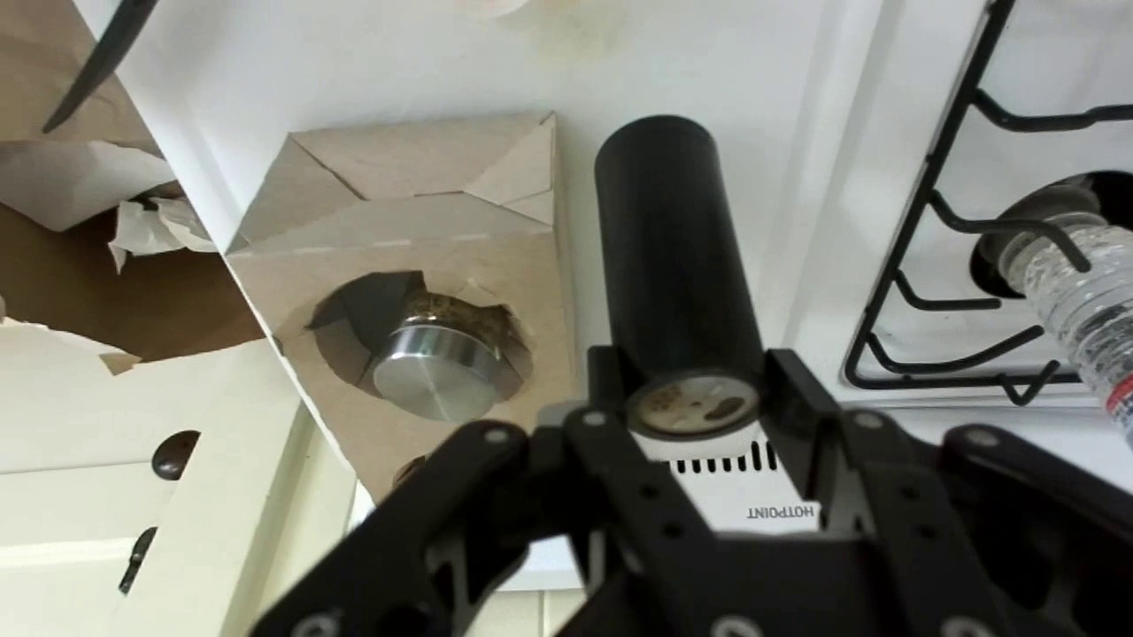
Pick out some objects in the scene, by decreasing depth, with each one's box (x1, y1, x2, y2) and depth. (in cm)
- cream cabinet door: [0, 326, 355, 637], 65.0 cm
- brown cardboard box: [0, 204, 263, 361], 57.0 cm
- black metal pan support: [844, 0, 1133, 406], 44.8 cm
- clear plastic bottle: [1006, 225, 1133, 446], 34.8 cm
- white stove: [119, 0, 1133, 532], 26.3 cm
- brown cardboard box: [227, 113, 574, 499], 22.4 cm
- metal lidded jar: [372, 289, 530, 423], 22.3 cm

